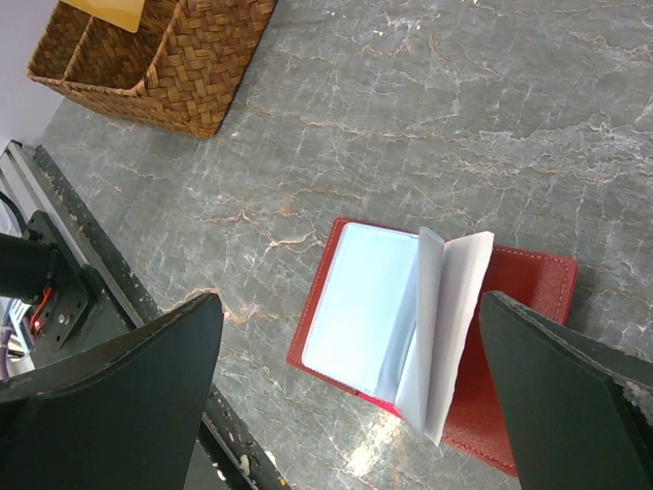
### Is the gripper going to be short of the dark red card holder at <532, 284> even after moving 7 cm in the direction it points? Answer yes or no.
no

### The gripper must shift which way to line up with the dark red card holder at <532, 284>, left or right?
right

